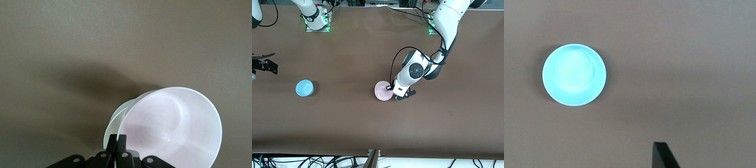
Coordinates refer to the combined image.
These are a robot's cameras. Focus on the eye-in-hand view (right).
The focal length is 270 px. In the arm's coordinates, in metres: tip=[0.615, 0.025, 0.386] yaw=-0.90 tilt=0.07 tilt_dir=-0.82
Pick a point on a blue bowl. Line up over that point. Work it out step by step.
Blue bowl: at (574, 76)
Going straight down, the gripper lands at: (572, 58)
Gap right in the picture ≈ 0.002 m
Gap up in the picture ≈ -0.037 m
Picture right, in the arm's axes = (cos(yaw), sin(yaw)) = (cos(-0.90), sin(-0.90)) = (0.622, -0.783)
Picture up, in the arm's axes = (-sin(yaw), cos(yaw)) = (0.783, 0.622)
Move = gap right × picture right + gap up × picture up = 0.002 × (0.622, -0.783) + (-0.037) × (0.783, 0.622) = (-0.028, -0.025) m
Goal = tip + move = (0.615, 0.025) + (-0.028, -0.025) = (0.587, 0.000) m
Distance to move = √((-0.028)² + (-0.025)²) = 0.038 m
Lined up before moving (within 0.02 m)? 0.038 ≥ 0.02, so no
